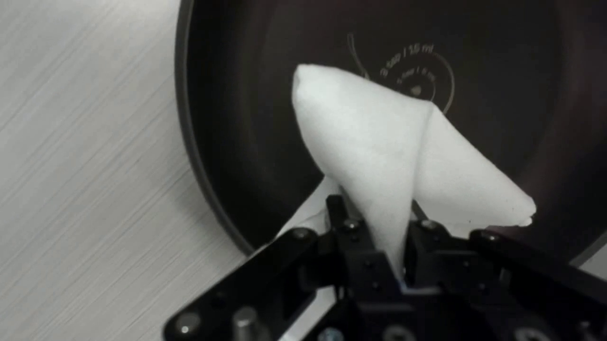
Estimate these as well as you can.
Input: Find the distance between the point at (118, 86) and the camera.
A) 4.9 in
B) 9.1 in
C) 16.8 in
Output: B
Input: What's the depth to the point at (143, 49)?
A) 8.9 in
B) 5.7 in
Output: A
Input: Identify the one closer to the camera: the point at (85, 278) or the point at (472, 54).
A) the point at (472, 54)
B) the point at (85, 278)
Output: A
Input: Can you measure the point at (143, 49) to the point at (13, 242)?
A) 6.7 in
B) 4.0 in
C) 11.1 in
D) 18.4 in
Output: A
